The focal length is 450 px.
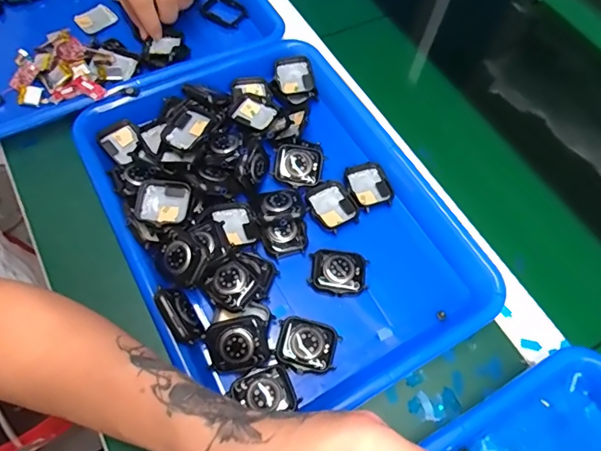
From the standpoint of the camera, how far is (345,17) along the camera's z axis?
781 millimetres

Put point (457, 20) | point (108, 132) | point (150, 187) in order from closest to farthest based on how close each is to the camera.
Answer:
point (150, 187), point (108, 132), point (457, 20)

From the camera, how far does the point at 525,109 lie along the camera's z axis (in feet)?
2.611

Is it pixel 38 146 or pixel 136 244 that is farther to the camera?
pixel 38 146

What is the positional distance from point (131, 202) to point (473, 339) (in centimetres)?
29.7

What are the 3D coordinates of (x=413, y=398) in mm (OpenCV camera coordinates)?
(84, 129, 338)

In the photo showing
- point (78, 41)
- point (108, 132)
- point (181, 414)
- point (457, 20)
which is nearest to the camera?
point (181, 414)

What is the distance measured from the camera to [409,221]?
401 millimetres

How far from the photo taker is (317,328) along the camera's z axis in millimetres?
343

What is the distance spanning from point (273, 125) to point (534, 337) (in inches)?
11.21

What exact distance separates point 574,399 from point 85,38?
553 millimetres

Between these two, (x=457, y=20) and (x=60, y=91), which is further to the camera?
(x=457, y=20)

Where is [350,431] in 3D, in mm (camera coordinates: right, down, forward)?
(23, 94, 207)

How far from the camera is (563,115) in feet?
2.454

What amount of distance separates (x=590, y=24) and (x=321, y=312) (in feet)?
1.781

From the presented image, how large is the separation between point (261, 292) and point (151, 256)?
0.091 meters

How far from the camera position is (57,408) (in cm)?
28.8

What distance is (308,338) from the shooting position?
337mm

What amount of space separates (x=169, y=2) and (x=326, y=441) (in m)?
0.406

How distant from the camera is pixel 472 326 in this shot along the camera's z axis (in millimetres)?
339

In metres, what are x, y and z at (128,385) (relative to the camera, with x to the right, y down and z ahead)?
(-0.096, 0.090, 0.254)

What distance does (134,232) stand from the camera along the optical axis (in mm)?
351

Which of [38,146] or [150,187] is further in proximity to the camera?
[38,146]
